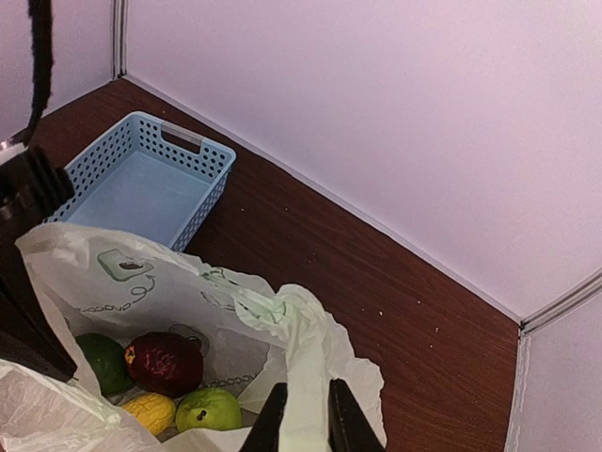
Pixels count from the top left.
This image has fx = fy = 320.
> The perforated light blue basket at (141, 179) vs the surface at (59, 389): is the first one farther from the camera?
yes
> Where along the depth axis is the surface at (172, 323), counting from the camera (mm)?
337 mm
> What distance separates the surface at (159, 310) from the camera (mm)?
305 mm
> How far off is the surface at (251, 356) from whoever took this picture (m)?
0.382 m
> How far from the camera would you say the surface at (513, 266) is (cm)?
53.6 cm
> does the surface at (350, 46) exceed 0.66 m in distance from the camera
no
